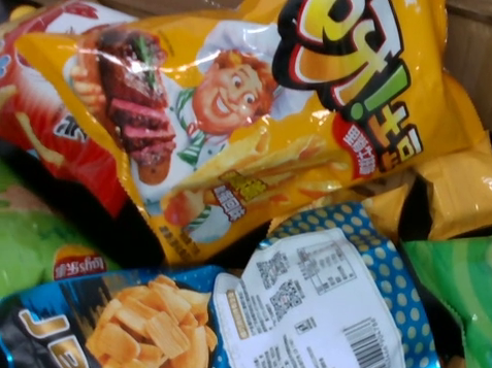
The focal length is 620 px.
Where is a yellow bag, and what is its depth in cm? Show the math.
Position in the image: (232, 116)
Edges: (107, 149), (440, 50)
Size in the image = √((440 - 107)² + (149 - 50)²) = 347 px
Actual size ≈ 20.5 cm
Depth = focal length · actual size / size in the image = 620 · 20.5 / 347 = 36.6 cm
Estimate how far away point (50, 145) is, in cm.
41.0
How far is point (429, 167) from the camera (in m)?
0.434
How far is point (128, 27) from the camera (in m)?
0.335
